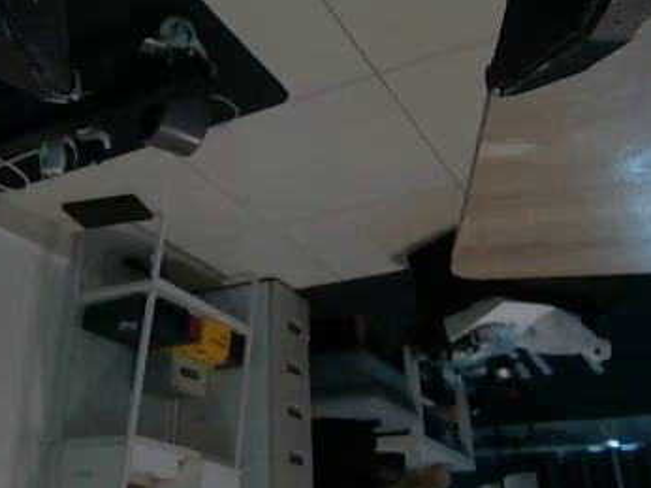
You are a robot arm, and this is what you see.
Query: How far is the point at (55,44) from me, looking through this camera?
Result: I'd estimate 97 mm.
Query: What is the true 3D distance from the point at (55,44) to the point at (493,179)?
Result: Somewhere around 382 mm.
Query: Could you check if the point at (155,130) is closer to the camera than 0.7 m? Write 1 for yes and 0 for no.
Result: 0
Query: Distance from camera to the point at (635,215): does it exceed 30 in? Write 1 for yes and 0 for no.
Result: 0
